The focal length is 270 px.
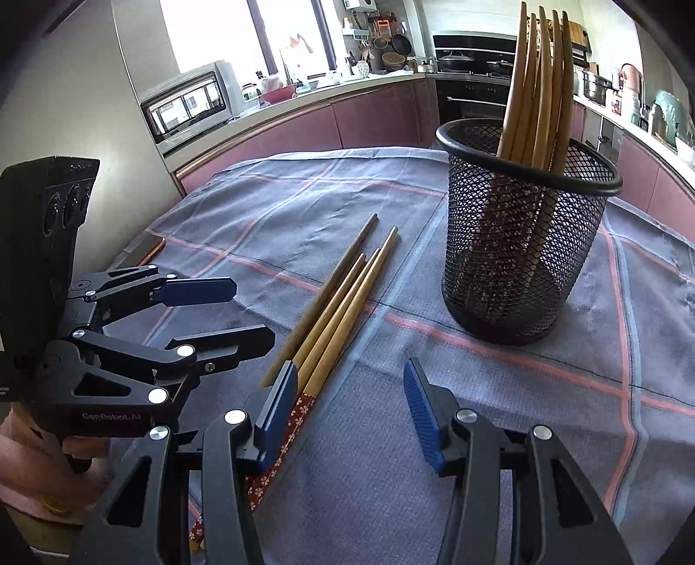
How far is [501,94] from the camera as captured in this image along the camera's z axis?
132.2 centimetres

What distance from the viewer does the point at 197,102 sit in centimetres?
57.5

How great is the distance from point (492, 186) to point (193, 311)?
0.218 meters

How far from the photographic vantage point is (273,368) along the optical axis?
143 mm

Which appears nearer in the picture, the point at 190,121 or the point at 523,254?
the point at 523,254

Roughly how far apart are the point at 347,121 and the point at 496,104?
1408mm

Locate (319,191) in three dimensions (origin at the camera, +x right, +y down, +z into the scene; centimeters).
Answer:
(-3.2, -12.2, 27.9)

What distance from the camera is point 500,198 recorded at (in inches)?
3.08

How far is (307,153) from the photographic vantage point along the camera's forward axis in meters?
0.378

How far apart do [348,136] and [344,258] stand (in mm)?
1115

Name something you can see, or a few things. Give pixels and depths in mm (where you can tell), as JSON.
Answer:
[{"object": "cloth", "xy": [521, 413], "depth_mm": 98}, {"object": "mesh holder", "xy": [521, 243]}]

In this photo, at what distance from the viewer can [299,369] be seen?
0.140 m

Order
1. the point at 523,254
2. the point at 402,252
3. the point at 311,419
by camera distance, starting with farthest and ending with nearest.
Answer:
the point at 402,252 → the point at 311,419 → the point at 523,254

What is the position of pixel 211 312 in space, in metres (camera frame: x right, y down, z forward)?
(-0.105, 0.009, 0.187)

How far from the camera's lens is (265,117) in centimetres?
66.3

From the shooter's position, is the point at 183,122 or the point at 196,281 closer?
the point at 196,281

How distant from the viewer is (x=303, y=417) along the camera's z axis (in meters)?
0.122

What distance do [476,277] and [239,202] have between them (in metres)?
0.306
